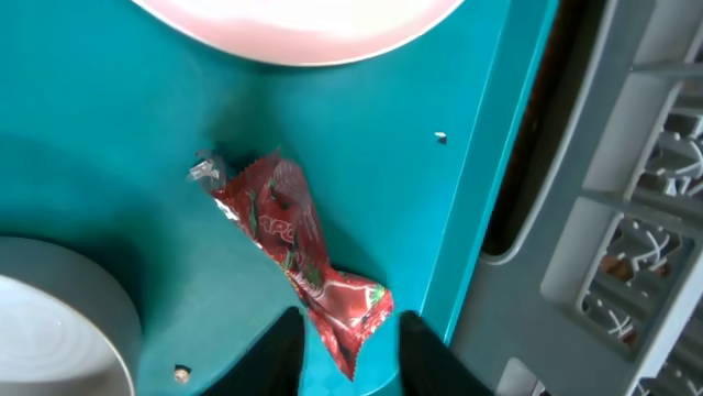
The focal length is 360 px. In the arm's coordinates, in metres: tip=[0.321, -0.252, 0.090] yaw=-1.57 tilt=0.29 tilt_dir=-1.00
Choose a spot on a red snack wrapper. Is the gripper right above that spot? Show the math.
Red snack wrapper: pixel (297, 248)
Going straight down, the gripper lands at: (312, 229)
Offset right in the image ~ -0.009 m
Offset up in the image ~ 0.001 m
Image right, in the arm's axes = (cos(yaw), sin(yaw)) = (cos(-1.57), sin(-1.57)) = (0.001, -1.000)
Image up, in the arm's axes = (-sin(yaw), cos(yaw)) = (1.000, 0.001)
Move = offset right * image right + offset up * image up = -0.009 * (0.001, -1.000) + 0.001 * (1.000, 0.001) = (0.001, 0.009) m
New position = tip + move = (0.321, -0.252) + (0.001, 0.009) = (0.322, -0.243) m
Distance to move = sqrt(0.001**2 + 0.009**2) = 0.009 m
Lined up (within 0.02 m)? 0.009 < 0.02, so yes
